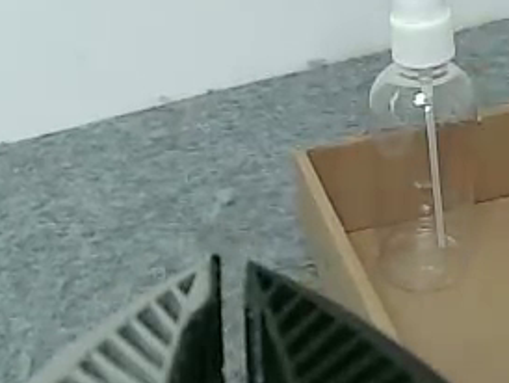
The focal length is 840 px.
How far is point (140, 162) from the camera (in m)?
0.473
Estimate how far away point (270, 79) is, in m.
0.546
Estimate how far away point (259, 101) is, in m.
0.523
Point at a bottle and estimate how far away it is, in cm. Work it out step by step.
Location: (422, 103)
Endpoints: (372, 118), (476, 118)
Span in the image = 476 - 372 = 104 px
Real span ≈ 4.2 cm
Depth = focal length · real span / span in the image = 840 · 4.2 / 104 = 33.9 cm
